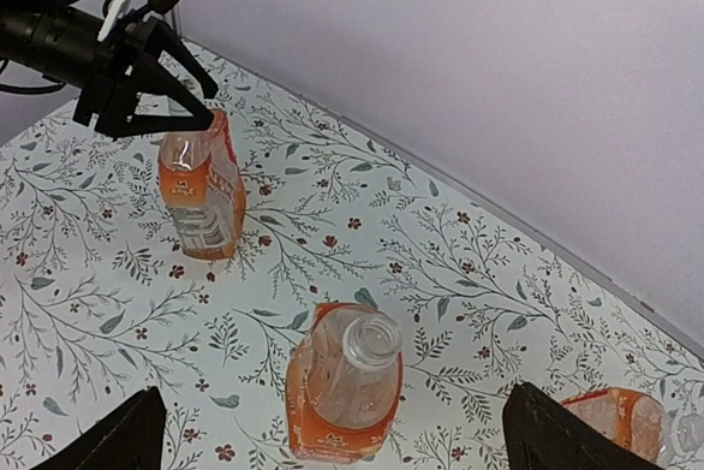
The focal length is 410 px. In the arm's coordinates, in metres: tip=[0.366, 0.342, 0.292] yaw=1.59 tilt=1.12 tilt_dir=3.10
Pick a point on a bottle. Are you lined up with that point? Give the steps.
Bottle: at (200, 178)
Going straight down, the gripper lands at: (297, 466)
Offset right in the picture ≈ -0.090 m
Offset up in the picture ≈ 0.207 m
Picture right, in the arm's axes = (cos(yaw), sin(yaw)) = (cos(1.59), sin(1.59)) = (-0.019, 1.000)
Picture up, in the arm's axes = (-sin(yaw), cos(yaw)) = (-1.000, -0.019)
Move = offset right × picture right + offset up × picture up = -0.090 × (-0.019, 1.000) + 0.207 × (-1.000, -0.019) = (-0.205, -0.094) m
Target = tip + move = (0.366, 0.342) + (-0.205, -0.094) = (0.161, 0.248) m
Length of the move = √((-0.205)² + (-0.094)²) = 0.226 m
Lined up (within 0.02 m)? 0.226 ≥ 0.02, so no
